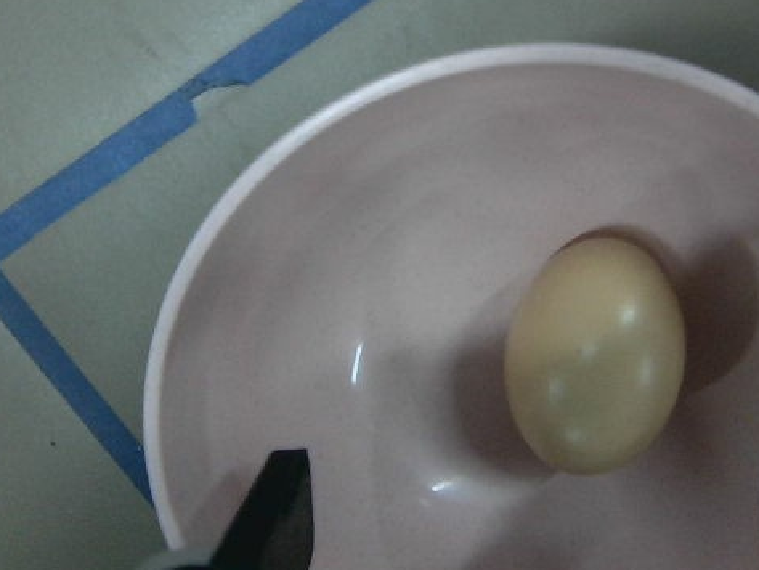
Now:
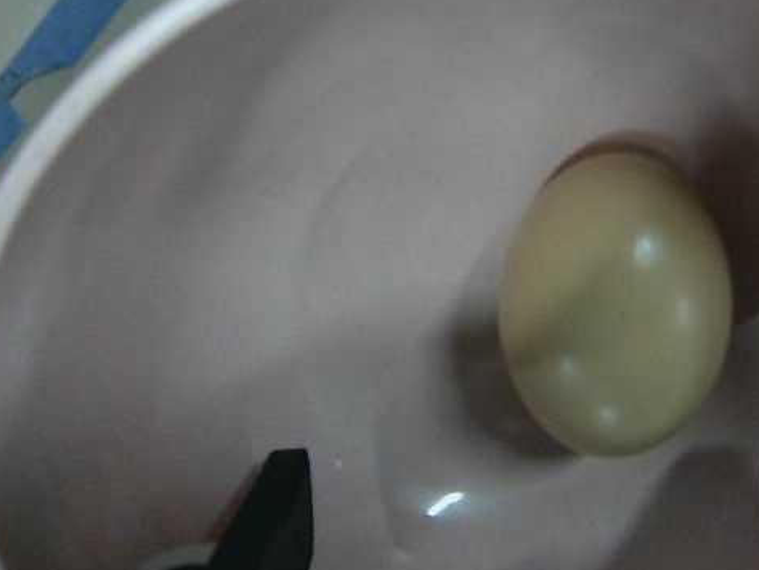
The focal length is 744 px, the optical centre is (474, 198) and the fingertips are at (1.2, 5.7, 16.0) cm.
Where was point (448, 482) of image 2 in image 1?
[438, 473]
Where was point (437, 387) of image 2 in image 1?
[444, 397]
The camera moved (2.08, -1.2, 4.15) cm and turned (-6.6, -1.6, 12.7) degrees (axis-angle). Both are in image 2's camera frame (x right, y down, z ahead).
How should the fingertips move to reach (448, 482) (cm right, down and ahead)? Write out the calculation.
In image 1: (438, 473)
Lens distortion: small
With the camera's turn undone = (438, 473) rotated by (6.6, 1.6, -12.7) degrees = (509, 379)
Shift in y = 379 − 482 = -103 px
Pixels from centre = 379 − 198 = 181 px
Depth = (focal length × move down − pixels from centre × move ahead) ÷ shift = (744 × (-1.2) − 181 × 4.15) ÷ (-103) = (-892.8 − 751.15) ÷ (-103) = -1643.95 ÷ (-103) = 16.0 cm
Right of the camera = (x − centre x) × depth ÷ focal length = (448 − 474) × 16.0 ÷ 744 = -0.6 cm
Down from the camera = (y − centre y) × depth ÷ focal length = (482 − 198) × 16.0 ÷ 744 = 6.1 cm
Offset = (right, down, depth) − fingertips = (-0.6, 6.1, 16.0) − (1.2, 5.7, 16.0) = (-1.8, 0.4, 0.0) cm
Between the fingers? yes
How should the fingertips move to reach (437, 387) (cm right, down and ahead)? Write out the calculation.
In image 1: (444, 397)
Lens distortion: small
With the camera's turn undone = (444, 397) rotated by (6.6, 1.6, -12.7) degrees = (499, 308)
Shift in y = 308 − 387 = -79 px
Pixels from centre = 308 − 198 = 110 px
Depth = (focal length × move down − pixels from centre × move ahead) ÷ shift = (744 × (-1.2) − 110 × 4.15) ÷ (-79) = (-892.8 − 456.5) ÷ (-79) = -1349.3 ÷ (-79) = 17.1 cm
Right of the camera = (x − centre x) × depth ÷ focal length = (437 − 474) × 17.1 ÷ 744 = -0.9 cm
Down from the camera = (y − centre y) × depth ÷ focal length = (387 − 198) × 17.1 ÷ 744 = 4.3 cm
Offset = (right, down, depth) − fingertips = (-0.9, 4.3, 17.1) − (1.2, 5.7, 16.0) = (-2.1, -1.4, 1.1) cm
Between the fingers? maybe
